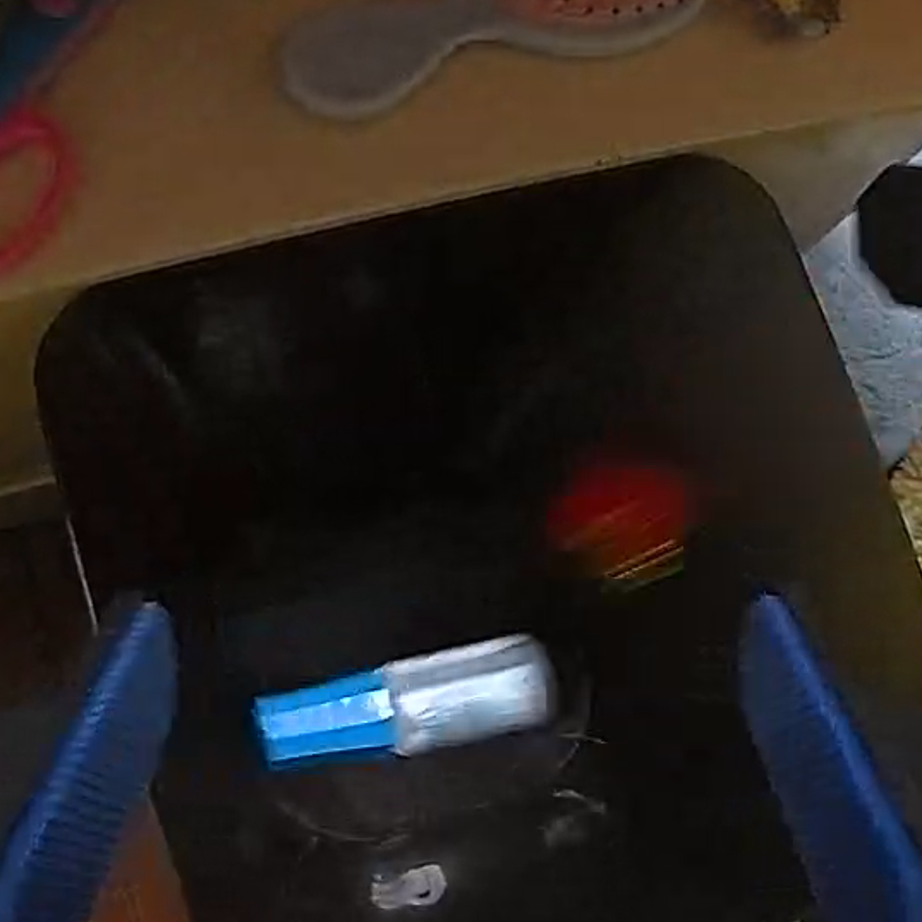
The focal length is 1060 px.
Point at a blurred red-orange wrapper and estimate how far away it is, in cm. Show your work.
Position in the image: (620, 522)
Endpoints: (616, 581), (622, 459)
Apparent size = √((622 − 616)² + (581 − 459)²) = 122 px
Actual size ≈ 2.8 cm
Depth = focal length × actual size ÷ apparent size = 1060 × 2.8 ÷ 122 = 24.3 cm
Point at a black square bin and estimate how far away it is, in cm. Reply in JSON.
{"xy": [157, 402], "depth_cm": 22.6}
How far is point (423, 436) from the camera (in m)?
0.237
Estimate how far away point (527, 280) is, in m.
0.253
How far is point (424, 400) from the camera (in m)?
0.239
